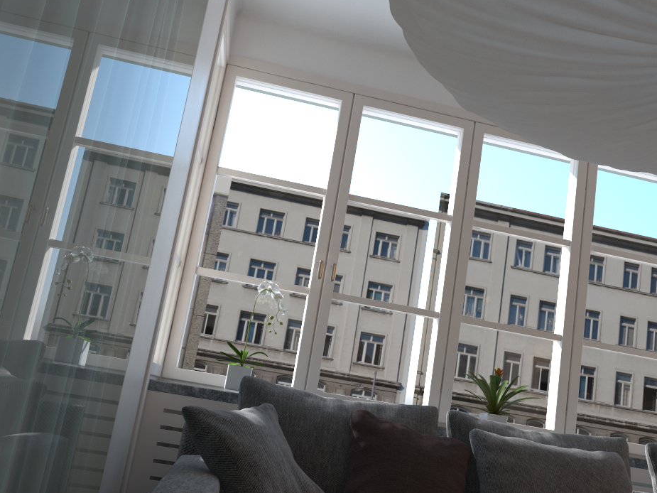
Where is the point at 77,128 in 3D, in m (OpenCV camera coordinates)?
(-0.44, -0.21, 1.13)

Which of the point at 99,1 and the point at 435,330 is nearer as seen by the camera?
the point at 99,1

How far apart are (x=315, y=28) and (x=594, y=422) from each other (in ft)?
164

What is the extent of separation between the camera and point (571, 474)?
2336 millimetres

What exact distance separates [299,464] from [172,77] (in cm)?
139

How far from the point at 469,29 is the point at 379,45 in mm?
2496

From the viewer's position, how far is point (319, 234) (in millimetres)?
3233

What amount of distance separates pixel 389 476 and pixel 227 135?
97.7 ft

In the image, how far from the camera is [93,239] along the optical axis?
4.47 ft

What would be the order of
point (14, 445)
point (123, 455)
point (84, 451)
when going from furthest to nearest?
point (123, 455) > point (84, 451) > point (14, 445)

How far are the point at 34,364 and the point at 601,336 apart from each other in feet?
173

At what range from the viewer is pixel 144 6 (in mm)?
1454

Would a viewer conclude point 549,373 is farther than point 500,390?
Yes

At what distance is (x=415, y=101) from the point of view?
11.4 ft

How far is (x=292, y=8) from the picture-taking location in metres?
3.35

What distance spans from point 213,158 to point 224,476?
180 centimetres

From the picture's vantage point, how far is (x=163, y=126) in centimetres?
194

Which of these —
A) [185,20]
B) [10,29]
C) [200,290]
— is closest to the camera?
[10,29]

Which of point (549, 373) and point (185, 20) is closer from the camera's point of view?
point (185, 20)

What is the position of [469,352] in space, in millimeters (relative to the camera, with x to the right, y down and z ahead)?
(11828, 8925, 52155)

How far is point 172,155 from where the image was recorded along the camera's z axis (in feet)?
7.25

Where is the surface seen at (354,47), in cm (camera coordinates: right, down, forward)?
(14, -109, 351)

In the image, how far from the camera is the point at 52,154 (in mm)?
1026
